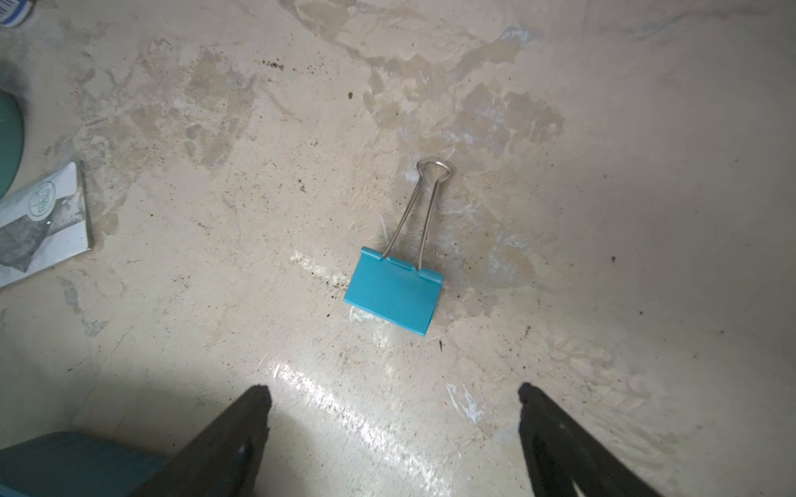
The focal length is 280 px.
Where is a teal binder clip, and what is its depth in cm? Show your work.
Position in the image: (394, 288)
Endpoints: (384, 319), (440, 159)
Size in the image = sqrt((440 - 384)^2 + (319 - 159)^2) = 170 px
True size: about 9.9 cm
Distance from the camera = focal length * true size / size in the image = 280 * 9.9 / 170 = 16.3 cm
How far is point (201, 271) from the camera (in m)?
0.218
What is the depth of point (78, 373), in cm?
24.0
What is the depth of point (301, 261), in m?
0.199
